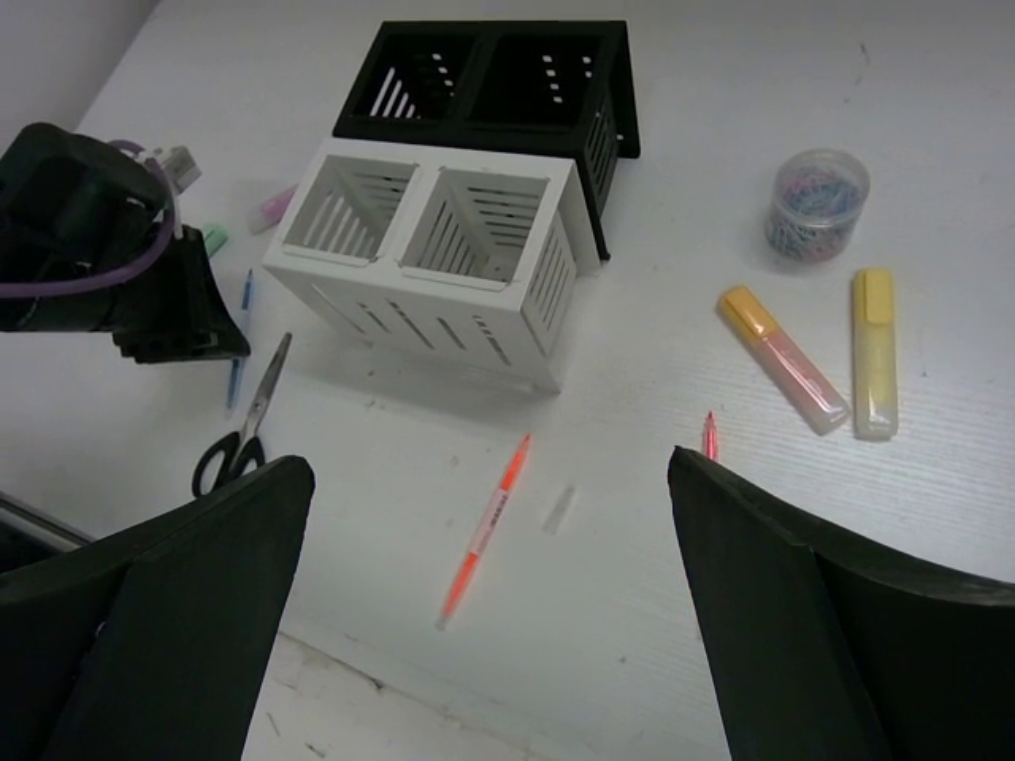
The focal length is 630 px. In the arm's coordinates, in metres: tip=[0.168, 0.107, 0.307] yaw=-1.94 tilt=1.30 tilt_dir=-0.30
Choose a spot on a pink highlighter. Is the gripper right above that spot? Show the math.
Pink highlighter: pixel (787, 365)
Where the gripper would land: (621, 588)
Gap right in the picture: about 0.123 m
Gap up in the picture: about 0.137 m
Picture right, in the arm's axes = (cos(yaw), sin(yaw)) = (cos(-1.94), sin(-1.94)) = (-0.361, -0.933)
Picture up, in the arm's axes = (-sin(yaw), cos(yaw)) = (0.933, -0.361)
Move = gap right * picture right + gap up * picture up = 0.123 * (-0.361, -0.933) + 0.137 * (0.933, -0.361) = (0.083, -0.164) m
Target = tip + move = (0.168, 0.107) + (0.083, -0.164) = (0.251, -0.057) m
Length of the move = sqrt(0.083^2 + (-0.164)^2) = 0.184 m
Lined up (within 0.02 m)? 0.184 >= 0.02, so no
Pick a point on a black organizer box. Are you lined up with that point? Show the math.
Black organizer box: pixel (544, 87)
Where the gripper would land: (621, 588)
Gap right in the picture: about -0.019 m
Gap up in the picture: about 0.351 m
Picture right, in the arm's axes = (cos(yaw), sin(yaw)) = (cos(-1.94), sin(-1.94)) = (-0.361, -0.933)
Picture up, in the arm's axes = (-sin(yaw), cos(yaw)) = (0.933, -0.361)
Move = gap right * picture right + gap up * picture up = -0.019 * (-0.361, -0.933) + 0.351 * (0.933, -0.361) = (0.334, -0.109) m
Target = tip + move = (0.168, 0.107) + (0.334, -0.109) = (0.502, -0.002) m
Length of the move = sqrt(0.334^2 + (-0.109)^2) = 0.351 m
Lined up (within 0.02 m)? 0.351 >= 0.02, so no
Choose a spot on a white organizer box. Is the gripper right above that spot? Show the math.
White organizer box: pixel (435, 252)
Where the gripper would land: (621, 588)
Gap right in the picture: about -0.095 m
Gap up in the picture: about 0.208 m
Picture right, in the arm's axes = (cos(yaw), sin(yaw)) = (cos(-1.94), sin(-1.94)) = (-0.361, -0.933)
Picture up, in the arm's axes = (-sin(yaw), cos(yaw)) = (0.933, -0.361)
Move = gap right * picture right + gap up * picture up = -0.095 * (-0.361, -0.933) + 0.208 * (0.933, -0.361) = (0.228, 0.014) m
Target = tip + move = (0.168, 0.107) + (0.228, 0.014) = (0.396, 0.121) m
Length of the move = sqrt(0.228^2 + 0.014^2) = 0.228 m
Lined up (within 0.02 m)? 0.228 >= 0.02, so no
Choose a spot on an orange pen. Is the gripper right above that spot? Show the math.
Orange pen: pixel (498, 500)
Where the gripper would land: (621, 588)
Gap right in the picture: about -0.081 m
Gap up in the picture: about 0.063 m
Picture right, in the arm's axes = (cos(yaw), sin(yaw)) = (cos(-1.94), sin(-1.94)) = (-0.361, -0.933)
Picture up, in the arm's axes = (-sin(yaw), cos(yaw)) = (0.933, -0.361)
Move = gap right * picture right + gap up * picture up = -0.081 * (-0.361, -0.933) + 0.063 * (0.933, -0.361) = (0.088, 0.053) m
Target = tip + move = (0.168, 0.107) + (0.088, 0.053) = (0.256, 0.160) m
Length of the move = sqrt(0.088^2 + 0.053^2) = 0.103 m
Lined up (within 0.02 m)? 0.103 >= 0.02, so no
